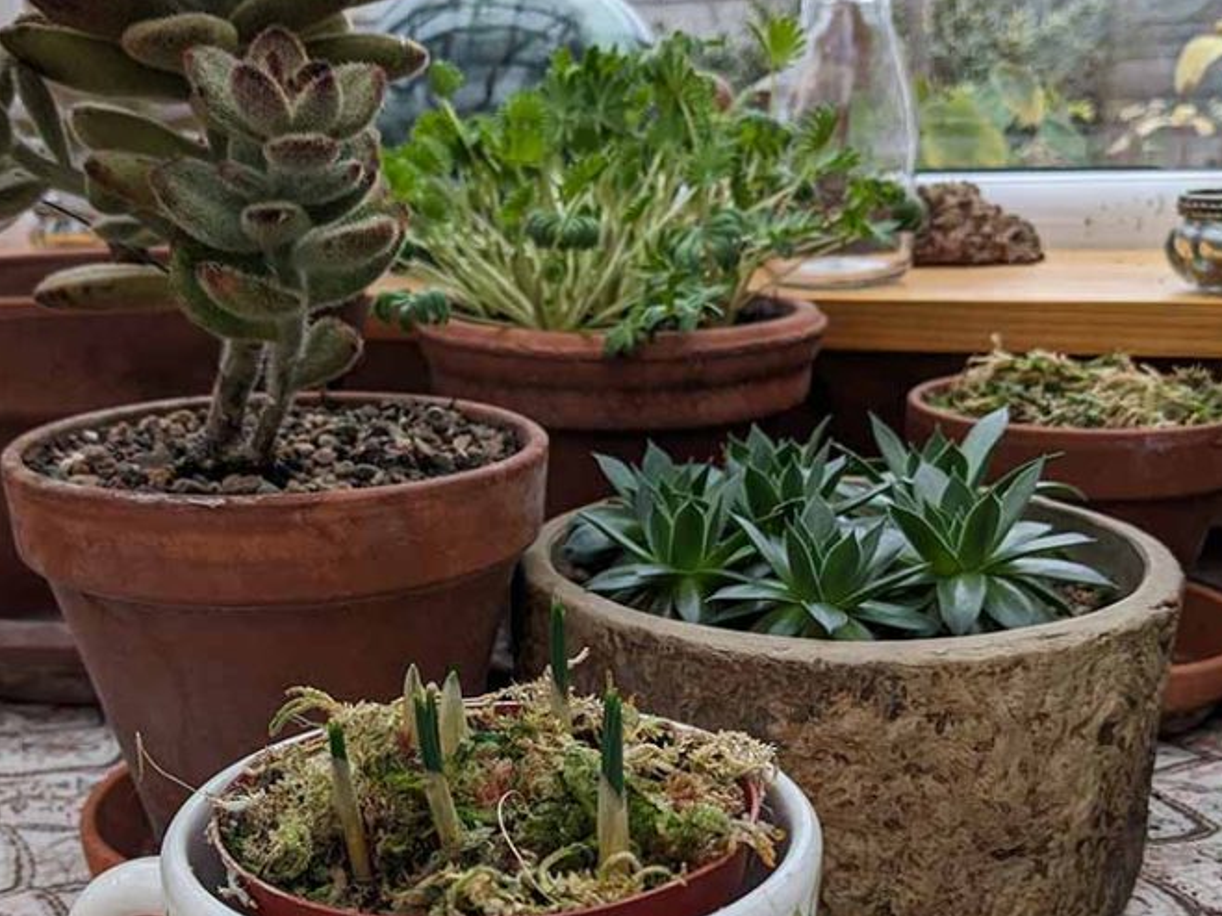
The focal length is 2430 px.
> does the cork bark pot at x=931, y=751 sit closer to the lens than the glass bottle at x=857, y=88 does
yes
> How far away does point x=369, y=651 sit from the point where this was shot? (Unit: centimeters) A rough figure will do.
Along the camera's viewing axis, point x=369, y=651 is 53 centimeters out.
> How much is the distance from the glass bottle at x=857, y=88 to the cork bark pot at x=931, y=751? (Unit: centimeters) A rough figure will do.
The cork bark pot at x=931, y=751 lies at a distance from the glass bottle at x=857, y=88 of about 43 centimeters.
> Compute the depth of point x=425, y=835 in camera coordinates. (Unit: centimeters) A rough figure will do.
The depth of point x=425, y=835 is 40 centimeters.
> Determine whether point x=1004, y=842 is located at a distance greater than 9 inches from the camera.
yes
